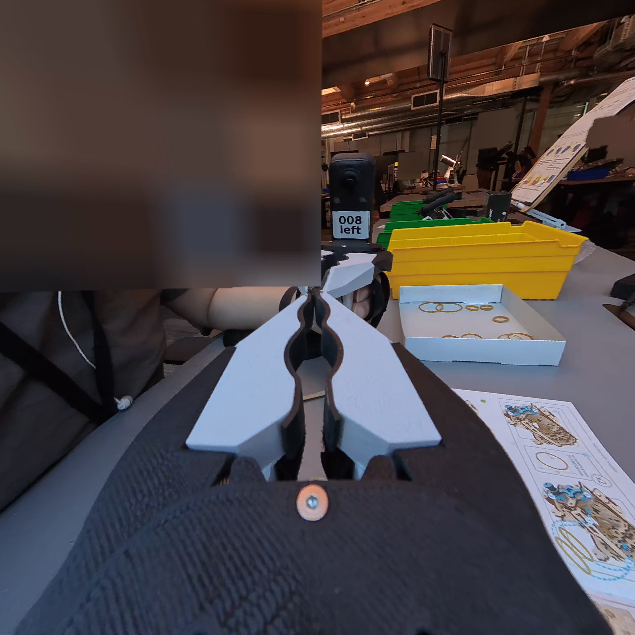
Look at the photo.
how far is the surface at column 344, row 9 from the surface at column 341, row 20 in real life
I need it in cm. A rough figure will do. Leave out the unit.
11
Can you estimate how far the surface at column 421, row 406 is from the surface at column 632, row 573? I need it in cm. A rough figure will do. Leave out the unit.
19
how far the surface at column 106, row 408 from the surface at column 596, row 264
I need it in cm. A rough figure will do. Leave out the unit.
91
What is the depth value of the surface at column 617, row 35? I need it in cm. A rough figure will do. Leave out the unit.
438
